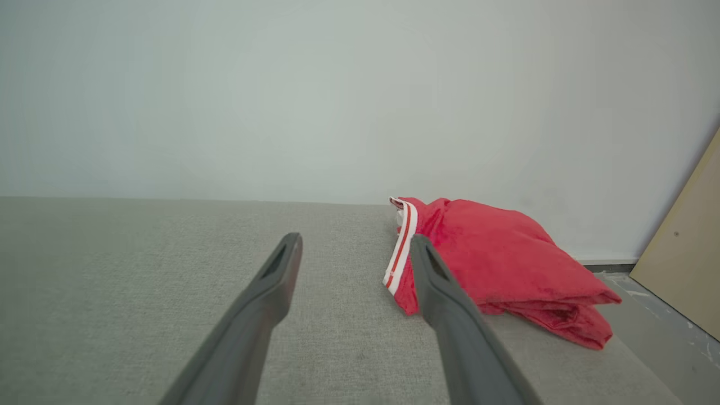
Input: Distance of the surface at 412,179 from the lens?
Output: 70.5 cm
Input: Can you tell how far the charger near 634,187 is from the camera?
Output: I don't see a charger.
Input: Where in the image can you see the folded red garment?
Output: 500,265
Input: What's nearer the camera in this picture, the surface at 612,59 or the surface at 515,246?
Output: the surface at 515,246
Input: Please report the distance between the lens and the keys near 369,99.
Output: I can't see the keys here.
